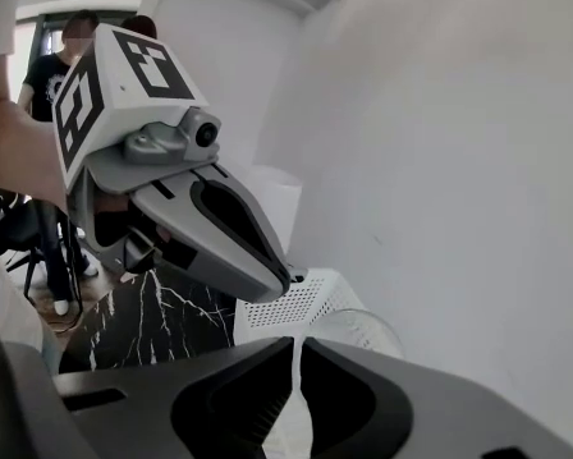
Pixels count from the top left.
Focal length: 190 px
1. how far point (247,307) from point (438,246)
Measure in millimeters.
468 millimeters
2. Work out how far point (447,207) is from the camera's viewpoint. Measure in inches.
14.1 inches
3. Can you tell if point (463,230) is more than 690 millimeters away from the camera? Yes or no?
no
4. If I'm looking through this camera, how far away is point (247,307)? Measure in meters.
0.422 meters
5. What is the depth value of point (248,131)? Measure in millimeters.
1398 millimeters
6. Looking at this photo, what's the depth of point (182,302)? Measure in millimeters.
496 millimeters
